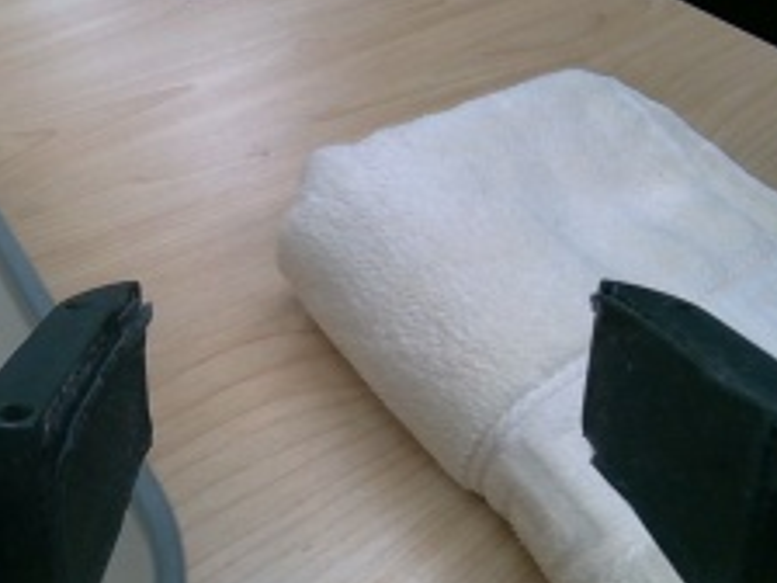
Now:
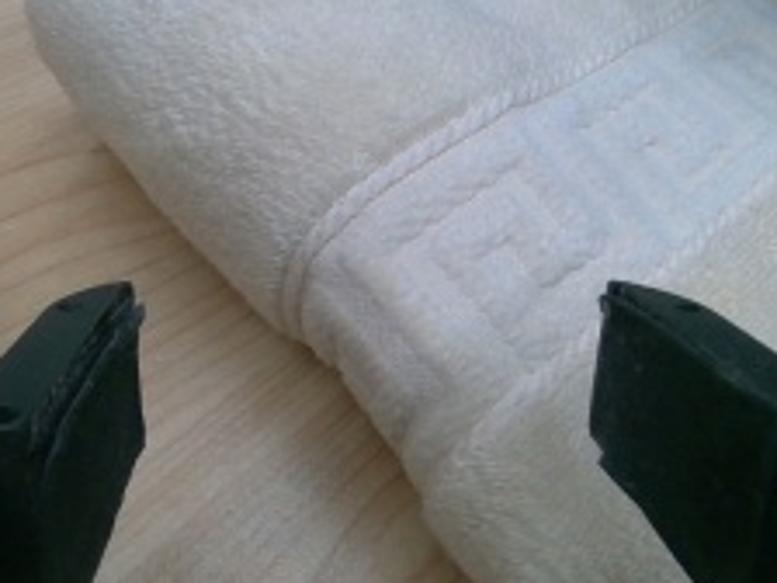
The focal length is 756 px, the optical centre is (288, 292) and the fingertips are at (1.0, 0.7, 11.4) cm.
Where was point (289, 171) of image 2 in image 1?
[486, 378]
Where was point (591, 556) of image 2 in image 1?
out of view
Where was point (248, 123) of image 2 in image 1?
[456, 343]
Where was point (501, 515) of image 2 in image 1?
out of view
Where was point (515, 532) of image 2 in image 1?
out of view
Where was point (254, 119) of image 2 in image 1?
[461, 341]
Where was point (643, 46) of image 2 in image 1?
[717, 293]
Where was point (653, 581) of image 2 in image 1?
out of view
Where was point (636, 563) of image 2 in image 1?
out of view
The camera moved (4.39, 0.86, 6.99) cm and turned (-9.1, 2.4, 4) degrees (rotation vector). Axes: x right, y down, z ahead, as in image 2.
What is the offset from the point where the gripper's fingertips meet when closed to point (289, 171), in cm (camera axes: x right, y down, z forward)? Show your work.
In image 1: (486, 378)
Lens distortion: small
Corrected for the turn = (486, 378) rotated by (9.1, -2.4, -4) degrees = (453, 245)
Disparity in x = 453 - 289 = 164 px
Pixels from centre = 453 - 288 = 165 px
Depth = (focal length * move right - pixels from centre * move ahead) / disparity = (756 * 4.39 - 165 * 6.99) / 164 = (3318.84 - 1153.35) / 164 = 2165.49 / 164 = 13.2 cm
Right of the camera = (x - centre x) * depth / focal length = (289 - 288) * 13.2 / 756 = 0.0 cm
Down from the camera = (y - centre y) * depth / focal length = (171 - 292) * 13.2 / 756 = -2.1 cm
Offset = (right, down, depth) - fingertips = (0.0, -2.1, 13.2) - (1.0, 0.7, 11.4) = (-1.0, -2.8, 1.8) cm
Between the fingers? no
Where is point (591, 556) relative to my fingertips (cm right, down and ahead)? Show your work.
In image 1: out of view, so can't triangulate
Estimated depth ~ 10.0 cm
Right of the camera = (x - centre x) * depth / focal length = (591 - 288) * 10.0 / 756 = 4.0 cm
Down from the camera = (y - centre y) * depth / focal length = (556 - 292) * 10.0 / 756 = 3.5 cm
Offset = (right, down, depth) - fingertips = (4.0, 3.5, 10.0) - (1.0, 0.7, 11.4) = (3.0, 2.8, -1.4) cm
Between the fingers? no
